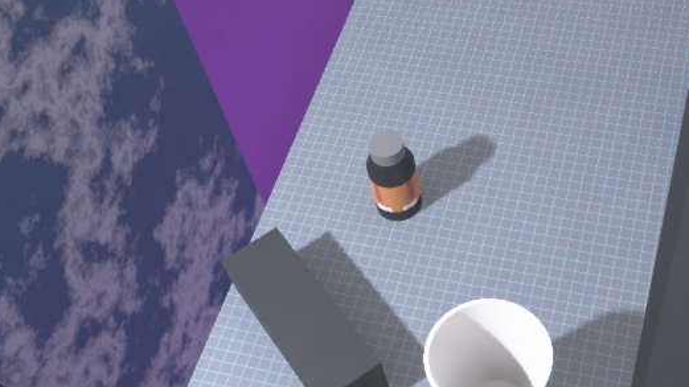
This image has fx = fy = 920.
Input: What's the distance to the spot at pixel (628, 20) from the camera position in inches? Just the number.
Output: 37.1
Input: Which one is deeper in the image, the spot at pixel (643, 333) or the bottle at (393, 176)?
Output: bottle at (393, 176)
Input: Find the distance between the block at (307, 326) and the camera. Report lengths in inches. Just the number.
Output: 29.2
